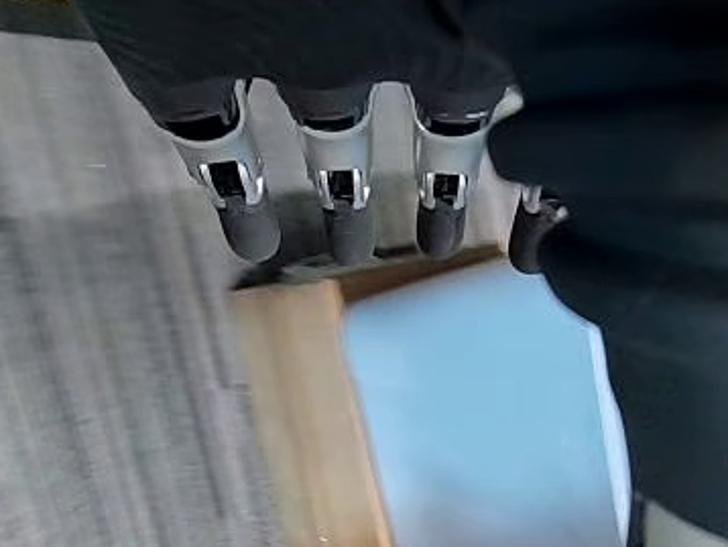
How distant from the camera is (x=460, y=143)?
0.509ft

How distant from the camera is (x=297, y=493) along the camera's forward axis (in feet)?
2.100

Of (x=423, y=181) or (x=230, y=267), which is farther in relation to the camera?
(x=230, y=267)

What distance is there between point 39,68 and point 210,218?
0.597 feet

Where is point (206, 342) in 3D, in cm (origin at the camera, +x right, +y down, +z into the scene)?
(-15.5, 6.9, 62.9)

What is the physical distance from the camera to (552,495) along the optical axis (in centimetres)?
41.0

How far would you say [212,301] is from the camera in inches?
25.16

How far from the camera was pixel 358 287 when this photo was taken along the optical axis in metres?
0.564

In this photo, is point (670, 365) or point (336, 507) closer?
point (670, 365)

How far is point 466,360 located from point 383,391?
0.103 m

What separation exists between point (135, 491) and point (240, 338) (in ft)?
0.589

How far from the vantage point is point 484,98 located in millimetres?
137

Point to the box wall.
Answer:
(322, 491)

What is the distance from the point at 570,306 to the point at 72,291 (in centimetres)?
57.2

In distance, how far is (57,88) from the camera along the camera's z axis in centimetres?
59.2

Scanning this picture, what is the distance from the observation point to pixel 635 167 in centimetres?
5.7

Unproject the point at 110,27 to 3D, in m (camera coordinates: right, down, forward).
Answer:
(-0.032, -0.030, 0.089)

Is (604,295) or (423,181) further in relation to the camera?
(423,181)
